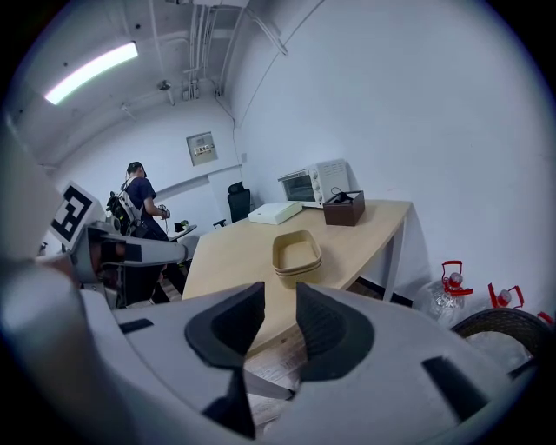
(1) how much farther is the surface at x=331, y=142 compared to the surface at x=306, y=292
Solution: 68.9 centimeters
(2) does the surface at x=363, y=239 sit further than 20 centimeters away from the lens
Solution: yes
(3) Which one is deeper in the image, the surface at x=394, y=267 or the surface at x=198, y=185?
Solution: the surface at x=198, y=185
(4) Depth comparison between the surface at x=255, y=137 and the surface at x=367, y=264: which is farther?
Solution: the surface at x=255, y=137
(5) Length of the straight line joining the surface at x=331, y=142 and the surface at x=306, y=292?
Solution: 95.7 centimeters
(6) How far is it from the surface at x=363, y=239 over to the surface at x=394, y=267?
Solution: 53.9 centimeters
